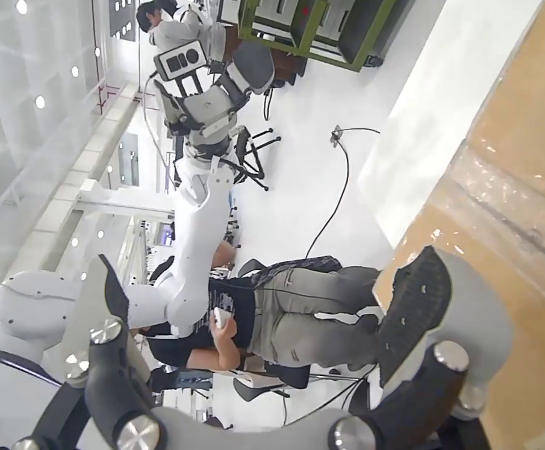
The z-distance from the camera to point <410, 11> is 1.406 meters.
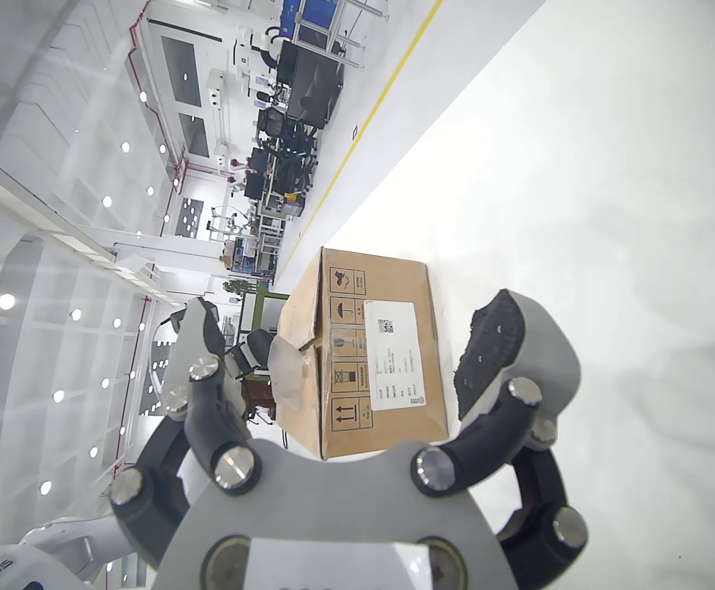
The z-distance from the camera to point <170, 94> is 5.445 meters.
